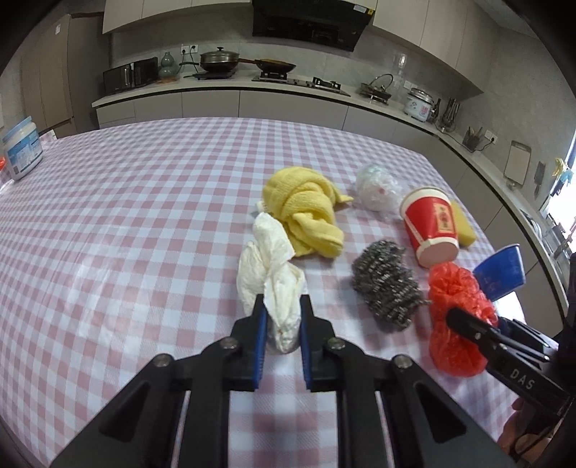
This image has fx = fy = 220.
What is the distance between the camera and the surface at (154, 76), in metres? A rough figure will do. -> 1.28 metres
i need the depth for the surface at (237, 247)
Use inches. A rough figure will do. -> 8 inches
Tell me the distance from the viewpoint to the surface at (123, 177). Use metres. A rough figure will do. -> 0.26 metres
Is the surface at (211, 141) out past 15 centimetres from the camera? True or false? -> true
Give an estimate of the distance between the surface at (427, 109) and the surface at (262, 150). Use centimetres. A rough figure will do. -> 184 centimetres
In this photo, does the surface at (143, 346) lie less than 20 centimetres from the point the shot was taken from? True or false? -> true
